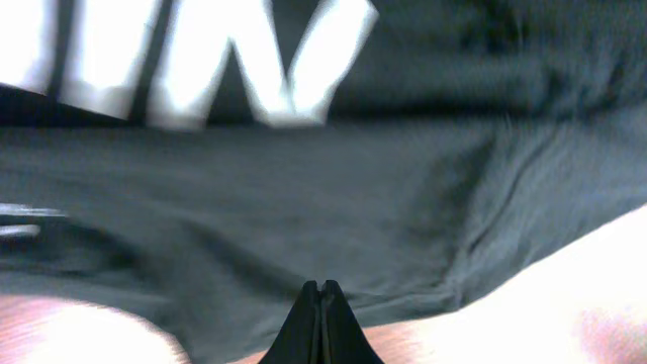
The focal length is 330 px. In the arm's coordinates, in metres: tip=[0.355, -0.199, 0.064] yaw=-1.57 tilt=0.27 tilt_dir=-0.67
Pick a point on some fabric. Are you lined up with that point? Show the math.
Fabric: pixel (472, 161)
Going straight down, the gripper lands at: (297, 210)
Gap right in the image ≈ 0.096 m
Gap up in the image ≈ 0.024 m
Image right, in the arm's axes = (cos(yaw), sin(yaw)) = (cos(-1.57), sin(-1.57)) = (0.001, -1.000)
Image up, in the arm's axes = (-sin(yaw), cos(yaw)) = (1.000, 0.001)
Move = gap right * image right + gap up * image up = 0.096 * (0.001, -1.000) + 0.024 * (1.000, 0.001) = (0.024, -0.096) m
Target = tip + move = (0.355, -0.199) + (0.024, -0.096) = (0.379, -0.295) m
Length of the move = sqrt(0.024^2 + (-0.096)^2) = 0.099 m
Lined up (within 0.02 m)? 0.099 >= 0.02, so no
